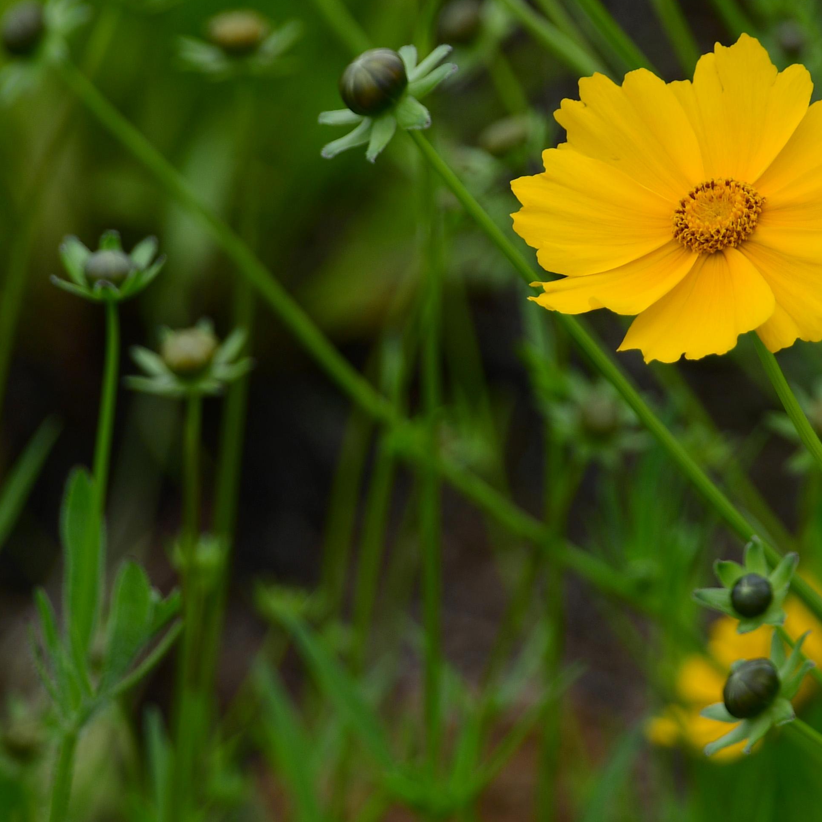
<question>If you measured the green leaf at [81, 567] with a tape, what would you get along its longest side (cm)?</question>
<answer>3.0cm</answer>
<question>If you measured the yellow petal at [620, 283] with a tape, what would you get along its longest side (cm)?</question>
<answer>2.2cm</answer>
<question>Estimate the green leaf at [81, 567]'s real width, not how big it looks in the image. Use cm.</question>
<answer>0.6cm</answer>
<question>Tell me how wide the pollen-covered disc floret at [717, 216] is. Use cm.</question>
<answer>1.3cm</answer>
